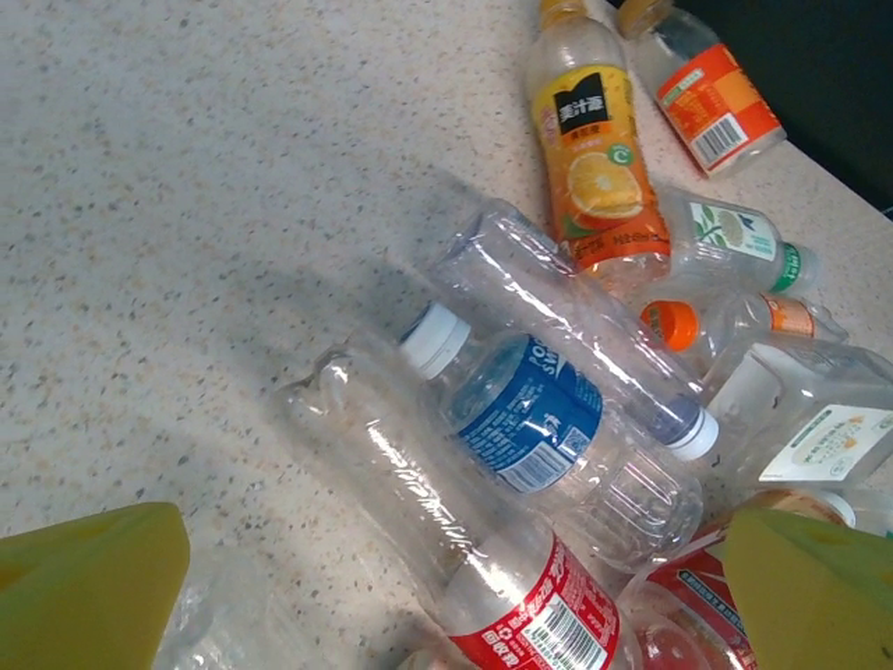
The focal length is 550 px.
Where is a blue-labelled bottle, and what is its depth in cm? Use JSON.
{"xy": [530, 413], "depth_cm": 22.7}
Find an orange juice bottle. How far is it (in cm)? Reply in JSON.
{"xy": [597, 168], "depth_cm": 30.3}
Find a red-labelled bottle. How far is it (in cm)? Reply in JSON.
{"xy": [537, 621], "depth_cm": 20.2}
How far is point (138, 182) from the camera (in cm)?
24.1
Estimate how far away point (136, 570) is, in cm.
8.2
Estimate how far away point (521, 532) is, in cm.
21.6
